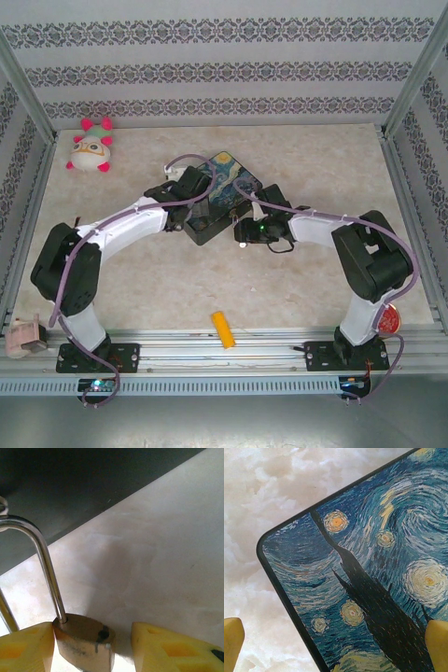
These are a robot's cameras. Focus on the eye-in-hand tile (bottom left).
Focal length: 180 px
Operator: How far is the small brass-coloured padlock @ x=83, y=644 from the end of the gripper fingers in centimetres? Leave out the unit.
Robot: 1.2
